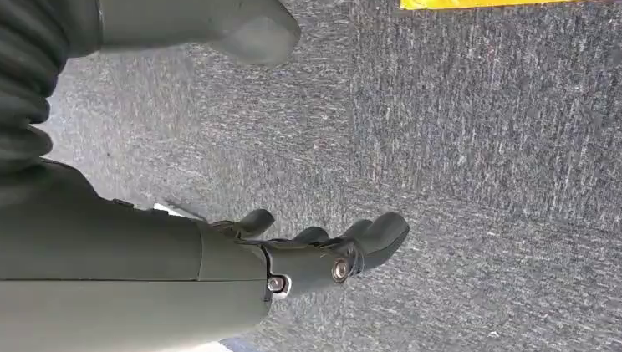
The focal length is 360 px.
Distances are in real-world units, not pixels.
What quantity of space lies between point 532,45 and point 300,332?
926 millimetres

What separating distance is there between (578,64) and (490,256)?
338 mm

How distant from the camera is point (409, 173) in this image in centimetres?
70.0

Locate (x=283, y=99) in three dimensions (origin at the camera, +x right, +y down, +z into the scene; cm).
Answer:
(-6.3, -17.8, 83.8)

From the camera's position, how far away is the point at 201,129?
3.505 feet

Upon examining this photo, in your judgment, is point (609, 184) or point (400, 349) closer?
point (609, 184)

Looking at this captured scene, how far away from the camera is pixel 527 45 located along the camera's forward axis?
0.522m

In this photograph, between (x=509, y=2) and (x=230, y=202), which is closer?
(x=509, y=2)

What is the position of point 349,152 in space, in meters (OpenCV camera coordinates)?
(0.082, -0.049, 0.769)

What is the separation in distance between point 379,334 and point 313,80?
24.44 inches

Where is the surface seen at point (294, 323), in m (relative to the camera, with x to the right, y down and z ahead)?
(-0.049, 0.441, 1.076)

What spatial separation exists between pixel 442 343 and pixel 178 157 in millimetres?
934

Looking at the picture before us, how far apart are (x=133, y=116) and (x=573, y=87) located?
128.8 cm

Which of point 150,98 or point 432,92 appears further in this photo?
point 150,98

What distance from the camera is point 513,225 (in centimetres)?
60.9

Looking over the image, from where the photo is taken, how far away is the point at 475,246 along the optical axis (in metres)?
0.662

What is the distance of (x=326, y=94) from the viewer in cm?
76.2

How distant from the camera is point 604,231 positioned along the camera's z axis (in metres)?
0.533

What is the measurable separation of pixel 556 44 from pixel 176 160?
1.068 m

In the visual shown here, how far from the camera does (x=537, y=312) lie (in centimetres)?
62.9

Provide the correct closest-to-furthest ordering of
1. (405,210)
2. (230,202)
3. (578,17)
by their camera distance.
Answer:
(578,17) → (405,210) → (230,202)

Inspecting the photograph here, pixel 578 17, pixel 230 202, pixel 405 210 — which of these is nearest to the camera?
pixel 578 17

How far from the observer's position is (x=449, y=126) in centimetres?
62.5
